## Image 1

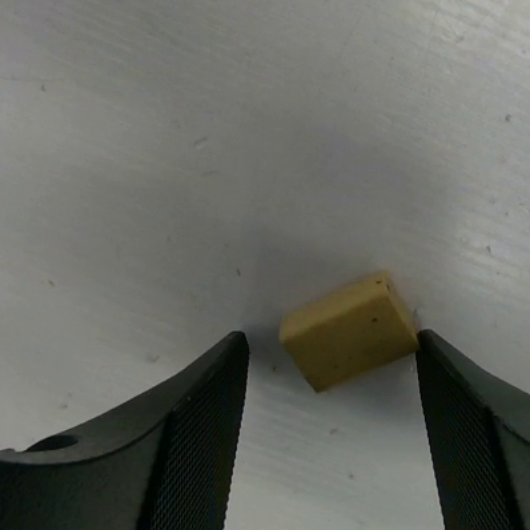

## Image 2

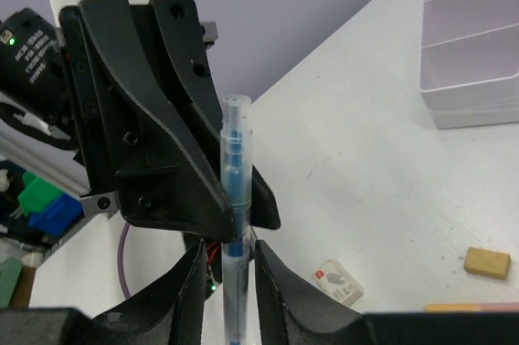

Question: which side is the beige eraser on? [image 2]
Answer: Right.

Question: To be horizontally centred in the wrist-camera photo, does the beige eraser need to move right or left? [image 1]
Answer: Left.

